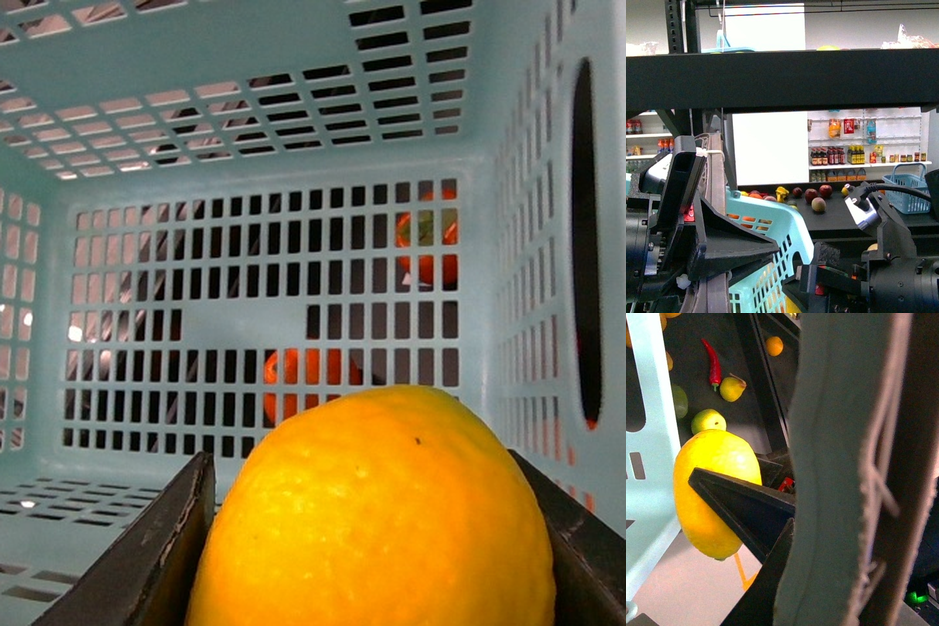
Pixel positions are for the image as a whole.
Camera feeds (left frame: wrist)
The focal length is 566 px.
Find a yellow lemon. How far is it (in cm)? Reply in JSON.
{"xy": [374, 538], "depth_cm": 6.4}
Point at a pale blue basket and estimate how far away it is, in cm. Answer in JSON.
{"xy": [276, 283], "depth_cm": 37.2}
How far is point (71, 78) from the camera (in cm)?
28.9
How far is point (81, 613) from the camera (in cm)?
6.3
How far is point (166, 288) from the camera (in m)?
0.39
